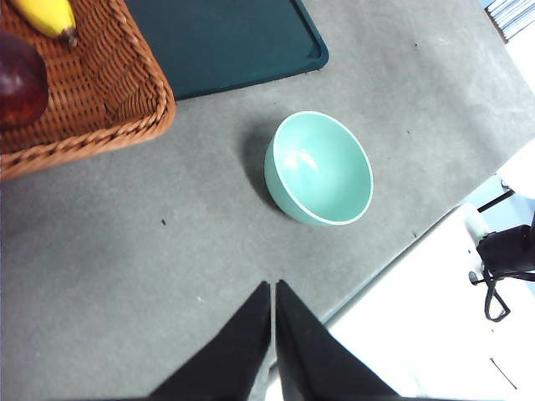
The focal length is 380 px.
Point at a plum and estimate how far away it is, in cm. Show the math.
Position in the image: (17, 79)
Opposite edges: (24, 40), (24, 125)
Span in the image = 125 − 40 = 85 px
Actual span ≈ 5.5 cm
Depth = focal length × actual span / span in the image = 380 × 5.5 / 85 = 24.6 cm
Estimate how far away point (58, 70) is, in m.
0.315
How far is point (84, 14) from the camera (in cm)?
31.4
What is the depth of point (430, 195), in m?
0.534
